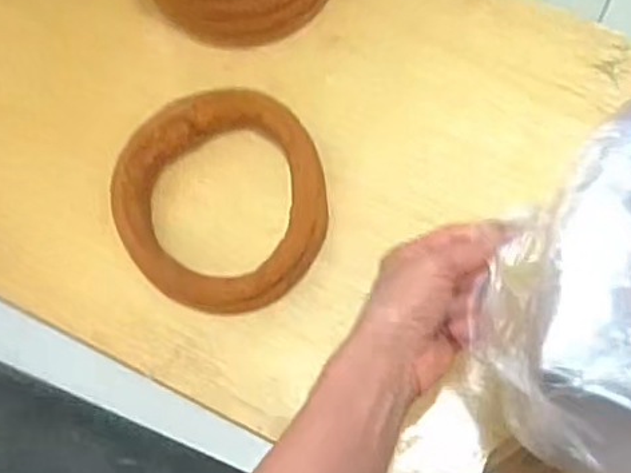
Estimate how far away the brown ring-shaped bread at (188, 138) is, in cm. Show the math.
Opposite edges: (222, 89), (222, 316)
Physical span ≈ 17.1 cm
Span in the image = 316 − 89 = 227 px
Focal length ≈ 800 px
Distance = focal length × physical span ÷ span in the image = 800 × 17.1 ÷ 227 = 60.3 cm
